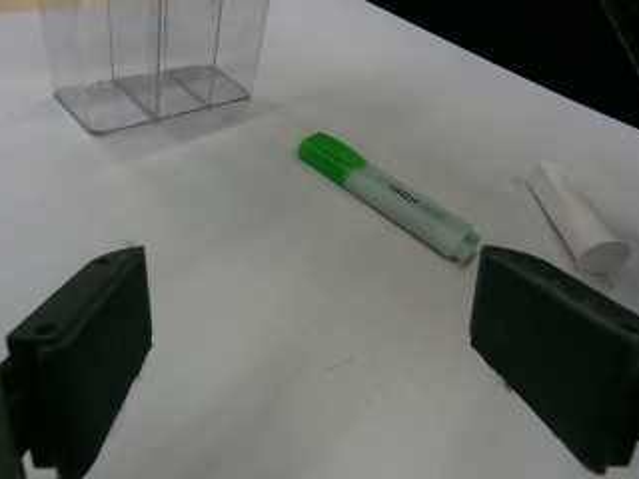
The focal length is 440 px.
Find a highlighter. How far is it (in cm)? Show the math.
Position in the image: (390, 198)
Endpoints: (379, 212), (398, 182)
Size in the image = √((398 - 379)² + (212 - 182)²) = 36 px
Actual size ≈ 2.2 cm
Distance = focal length · actual size / size in the image = 440 · 2.2 / 36 = 26.9 cm
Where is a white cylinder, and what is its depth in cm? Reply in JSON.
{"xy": [576, 214], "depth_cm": 26.8}
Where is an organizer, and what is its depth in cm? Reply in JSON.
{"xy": [154, 60], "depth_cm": 24.9}
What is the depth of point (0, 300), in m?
0.171
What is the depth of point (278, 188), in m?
0.258
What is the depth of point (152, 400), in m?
0.156
